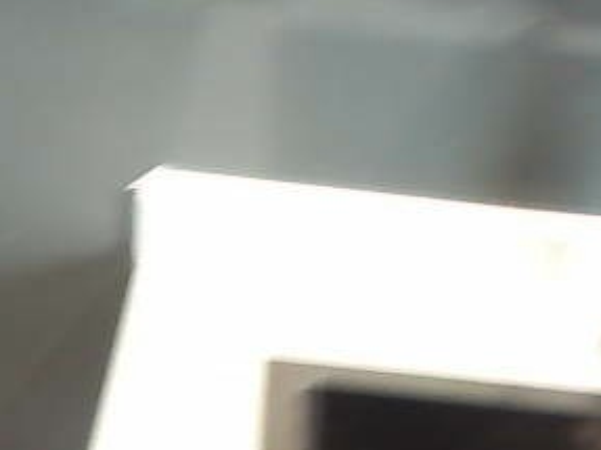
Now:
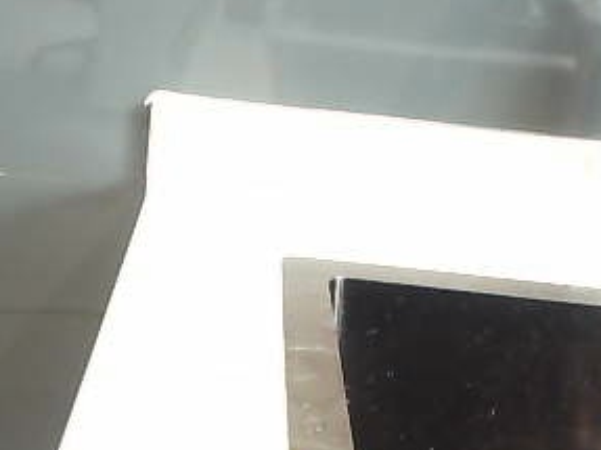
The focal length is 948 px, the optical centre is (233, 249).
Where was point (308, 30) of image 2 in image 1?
[293, 112]
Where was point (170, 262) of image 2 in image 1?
[157, 376]
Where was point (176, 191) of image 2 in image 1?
[168, 269]
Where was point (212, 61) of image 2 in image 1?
[200, 141]
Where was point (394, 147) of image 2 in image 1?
[376, 220]
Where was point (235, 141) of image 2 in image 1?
[224, 214]
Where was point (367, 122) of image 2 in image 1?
[350, 196]
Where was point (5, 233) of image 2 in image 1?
[12, 290]
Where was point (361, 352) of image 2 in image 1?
[333, 448]
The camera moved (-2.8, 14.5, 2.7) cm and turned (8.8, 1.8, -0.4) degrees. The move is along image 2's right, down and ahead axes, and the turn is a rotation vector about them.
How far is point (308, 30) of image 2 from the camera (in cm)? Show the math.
In image 1: (293, 112)
Lens distortion: small
Corrected for the turn = (293, 112) rotated by (-8.8, -1.8, 0.4) degrees = (263, 259)
Shift in y = 259 − 30 = 229 px
Pixels from centre = 259 − 249 = 10 px
Depth = (focal length × move down − pixels from centre × move ahead) ÷ shift = (948 × 14.5 − 10 × 2.7) ÷ 229 = (13746 − 27) ÷ 229 = 13719 ÷ 229 = 59.9 cm
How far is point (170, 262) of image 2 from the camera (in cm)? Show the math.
In image 1: (157, 376)
Lens distortion: small
Corrected for the turn = (157, 376) rotated by (-8.8, -1.8, 0.4) degrees = (122, 529)
Shift in y = 529 − 262 = 267 px
Pixels from centre = 529 − 249 = 280 px
Depth = (focal length × move down − pixels from centre × move ahead) ÷ shift = (948 × 14.5 − 280 × 2.7) ÷ 267 = (13746 − 756) ÷ 267 = 12990 ÷ 267 = 48.7 cm
